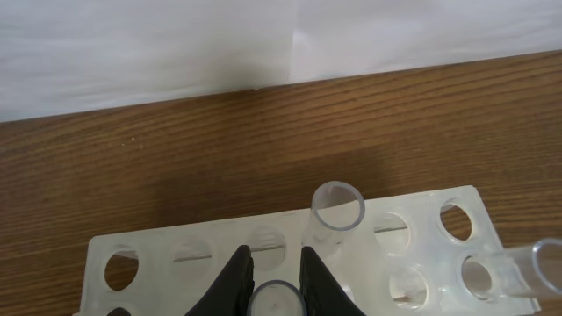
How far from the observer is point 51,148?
25.0 centimetres

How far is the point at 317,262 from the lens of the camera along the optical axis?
0.277ft

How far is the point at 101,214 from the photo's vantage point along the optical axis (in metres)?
0.225

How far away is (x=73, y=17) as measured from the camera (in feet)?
0.619

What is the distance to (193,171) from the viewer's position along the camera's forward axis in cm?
23.9

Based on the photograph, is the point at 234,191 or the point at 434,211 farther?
the point at 234,191

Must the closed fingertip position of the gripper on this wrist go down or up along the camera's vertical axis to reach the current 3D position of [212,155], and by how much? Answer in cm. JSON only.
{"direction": "up", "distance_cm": 3.9}

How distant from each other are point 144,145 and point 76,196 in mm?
66

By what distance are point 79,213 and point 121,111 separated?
0.324ft

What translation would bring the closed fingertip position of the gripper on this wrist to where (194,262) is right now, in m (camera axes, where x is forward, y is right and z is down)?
(0.021, -0.034, 0.008)

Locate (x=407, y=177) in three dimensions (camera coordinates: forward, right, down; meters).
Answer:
(0.234, 0.109, 0.015)

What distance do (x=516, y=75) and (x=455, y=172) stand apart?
0.449 feet

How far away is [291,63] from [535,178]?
0.742 feet

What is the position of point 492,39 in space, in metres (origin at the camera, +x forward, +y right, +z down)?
(0.265, 0.203, -0.113)

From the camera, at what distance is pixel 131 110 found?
266mm

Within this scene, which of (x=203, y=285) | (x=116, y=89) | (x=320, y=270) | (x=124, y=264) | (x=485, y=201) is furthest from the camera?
(x=116, y=89)

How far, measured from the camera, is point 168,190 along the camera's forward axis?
23.2 centimetres

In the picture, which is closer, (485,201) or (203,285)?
(203,285)

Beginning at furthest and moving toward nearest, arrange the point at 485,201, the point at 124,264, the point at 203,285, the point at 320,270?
1. the point at 485,201
2. the point at 124,264
3. the point at 203,285
4. the point at 320,270

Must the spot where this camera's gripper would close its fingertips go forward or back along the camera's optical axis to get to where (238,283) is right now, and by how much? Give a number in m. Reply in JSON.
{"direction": "back", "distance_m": 0.023}

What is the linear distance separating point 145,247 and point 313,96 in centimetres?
20.0

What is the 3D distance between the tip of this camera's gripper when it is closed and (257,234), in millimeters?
29

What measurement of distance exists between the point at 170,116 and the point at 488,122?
291 mm

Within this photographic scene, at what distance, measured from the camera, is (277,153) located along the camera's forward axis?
0.245 meters

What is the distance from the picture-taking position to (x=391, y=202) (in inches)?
5.17

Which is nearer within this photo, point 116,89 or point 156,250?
point 156,250

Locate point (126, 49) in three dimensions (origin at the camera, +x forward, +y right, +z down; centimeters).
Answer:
(21.6, -11.4, -8.4)
